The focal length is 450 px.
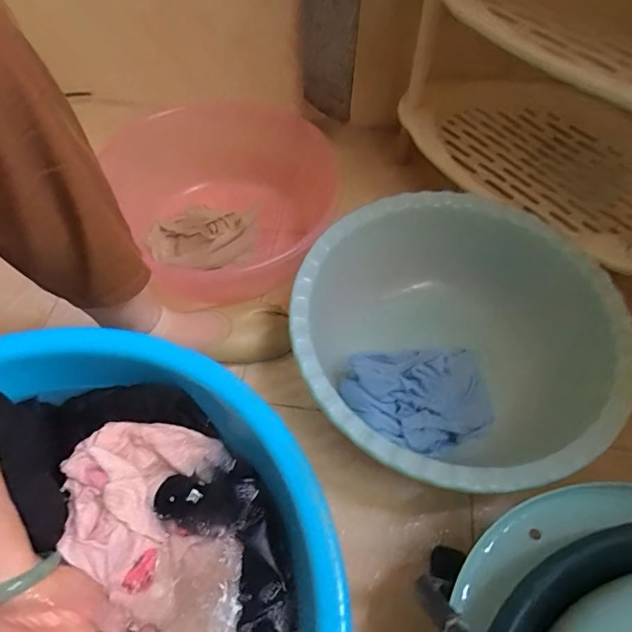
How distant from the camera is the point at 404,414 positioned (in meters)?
0.496

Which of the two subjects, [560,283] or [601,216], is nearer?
[560,283]

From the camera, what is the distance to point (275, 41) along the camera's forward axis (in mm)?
748

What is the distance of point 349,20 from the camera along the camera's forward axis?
2.142 ft

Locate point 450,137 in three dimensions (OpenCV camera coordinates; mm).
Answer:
(223, -296, 745)

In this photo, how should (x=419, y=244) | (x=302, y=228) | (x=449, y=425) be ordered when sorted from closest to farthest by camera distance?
(x=449, y=425) → (x=419, y=244) → (x=302, y=228)

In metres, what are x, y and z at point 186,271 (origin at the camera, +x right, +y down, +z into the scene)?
(-0.200, -0.068, 0.688)

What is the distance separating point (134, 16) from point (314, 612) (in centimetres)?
92.8

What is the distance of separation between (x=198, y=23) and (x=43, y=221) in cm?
61.8

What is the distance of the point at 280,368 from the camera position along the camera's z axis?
606mm

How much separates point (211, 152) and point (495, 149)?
0.520 m

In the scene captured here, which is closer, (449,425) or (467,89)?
(449,425)

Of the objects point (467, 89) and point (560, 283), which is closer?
point (560, 283)

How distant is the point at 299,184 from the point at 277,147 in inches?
3.30

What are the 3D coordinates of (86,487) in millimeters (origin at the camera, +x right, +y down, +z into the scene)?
(-204, 152, 394)

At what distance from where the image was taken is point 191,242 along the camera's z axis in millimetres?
693

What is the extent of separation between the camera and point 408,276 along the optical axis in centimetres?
62.2

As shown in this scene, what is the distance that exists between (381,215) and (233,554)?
0.433 meters

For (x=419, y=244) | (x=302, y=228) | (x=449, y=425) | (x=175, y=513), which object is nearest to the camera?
(x=175, y=513)

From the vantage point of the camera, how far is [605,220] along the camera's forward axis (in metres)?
0.634

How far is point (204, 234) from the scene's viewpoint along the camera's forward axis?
0.684 meters

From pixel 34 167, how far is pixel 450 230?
1.561ft

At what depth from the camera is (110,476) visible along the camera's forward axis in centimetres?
39.2
